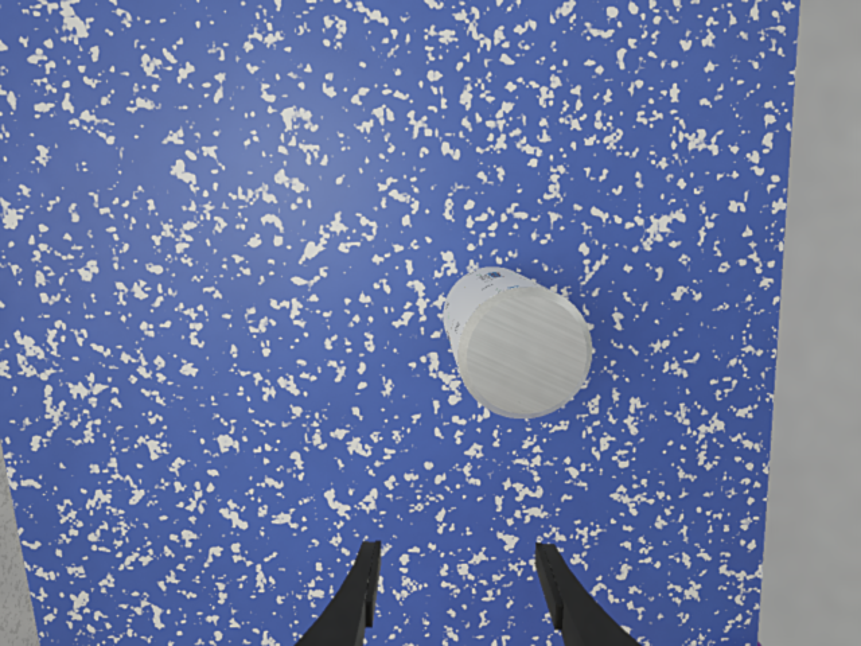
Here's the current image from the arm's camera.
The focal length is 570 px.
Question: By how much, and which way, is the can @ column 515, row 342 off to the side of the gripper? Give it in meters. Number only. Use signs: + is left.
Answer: -0.03

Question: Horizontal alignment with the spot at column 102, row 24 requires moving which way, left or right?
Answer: left

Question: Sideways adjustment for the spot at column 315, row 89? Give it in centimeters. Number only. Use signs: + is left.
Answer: 8

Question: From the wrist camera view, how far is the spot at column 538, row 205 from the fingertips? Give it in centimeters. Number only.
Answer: 27

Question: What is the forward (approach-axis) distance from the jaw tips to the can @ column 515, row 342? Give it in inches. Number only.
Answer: 5

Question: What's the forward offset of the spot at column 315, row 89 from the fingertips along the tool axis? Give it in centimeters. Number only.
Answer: 24

